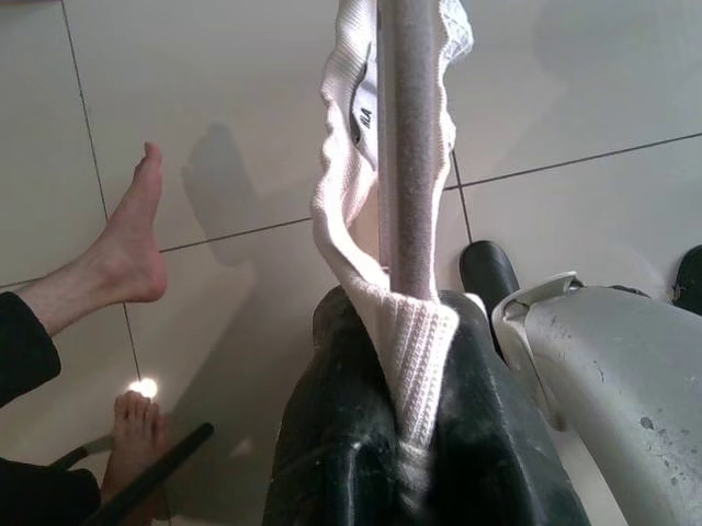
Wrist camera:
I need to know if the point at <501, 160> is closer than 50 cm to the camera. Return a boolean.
False
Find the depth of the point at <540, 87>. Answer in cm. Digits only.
59.1
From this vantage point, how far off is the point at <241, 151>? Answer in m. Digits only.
0.666
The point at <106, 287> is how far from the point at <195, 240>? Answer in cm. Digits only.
23.0
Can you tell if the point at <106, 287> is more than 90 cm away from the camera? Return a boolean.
False
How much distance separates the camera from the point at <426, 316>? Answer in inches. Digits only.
2.3
